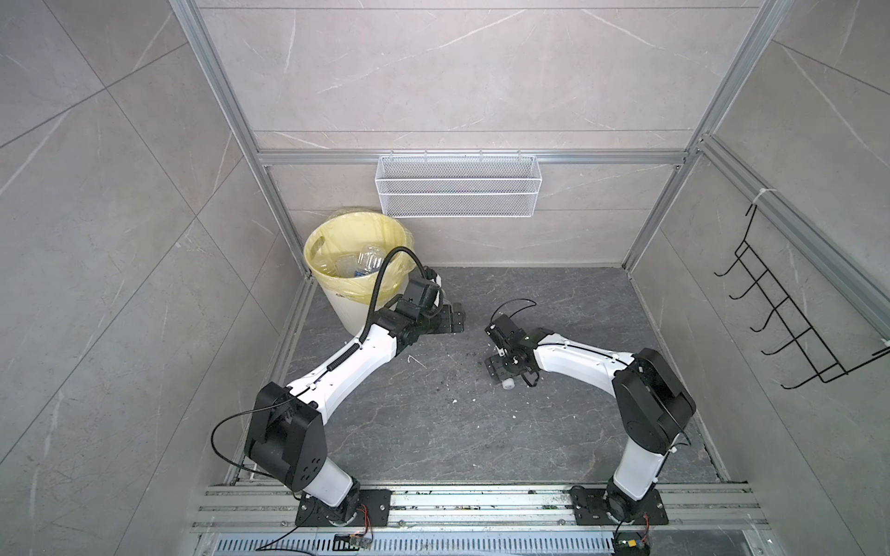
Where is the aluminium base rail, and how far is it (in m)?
(228, 522), 0.734 m
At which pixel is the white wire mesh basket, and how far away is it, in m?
(426, 177), 0.999 m
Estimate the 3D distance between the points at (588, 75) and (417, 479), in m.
1.03
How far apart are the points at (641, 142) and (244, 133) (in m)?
1.05
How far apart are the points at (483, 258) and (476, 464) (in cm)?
69.6
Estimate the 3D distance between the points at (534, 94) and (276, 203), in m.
0.79
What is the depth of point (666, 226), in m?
1.09
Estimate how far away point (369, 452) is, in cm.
83.0
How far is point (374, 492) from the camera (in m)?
0.77
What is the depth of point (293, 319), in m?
1.14
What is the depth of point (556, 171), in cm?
99.5
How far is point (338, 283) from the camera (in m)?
0.80
